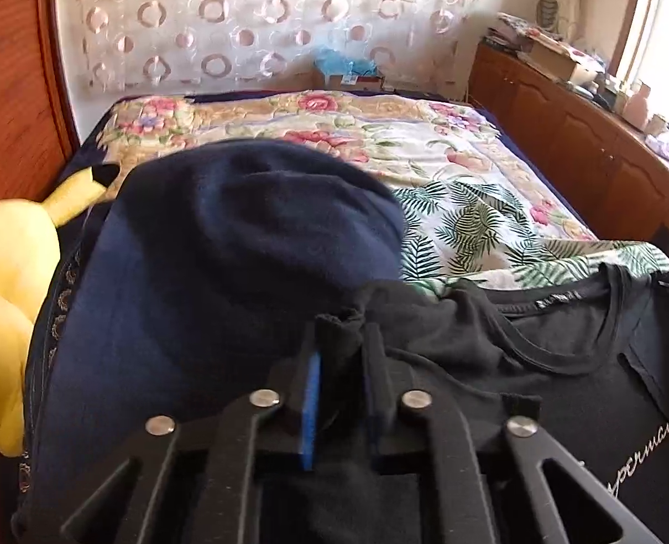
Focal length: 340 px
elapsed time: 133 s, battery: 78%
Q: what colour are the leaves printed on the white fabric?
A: dark green
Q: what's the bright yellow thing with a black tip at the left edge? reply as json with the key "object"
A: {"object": "plush toy"}
Q: Depth of the low wooden cabinet seen at x=599, y=156 from the viewer, in millimeters? No need to be exact. Just the number.
A: 1078
Q: How much more distant than the black T-shirt seen at x=599, y=377 is point x=412, y=255, in millimeters? No need to be exact. Just the number.
A: 389
Q: Is it more than 2000 mm from the camera to point x=267, y=49? True or false?
A: False
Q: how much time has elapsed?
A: 133 s
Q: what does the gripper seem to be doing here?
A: handling or folding clothes
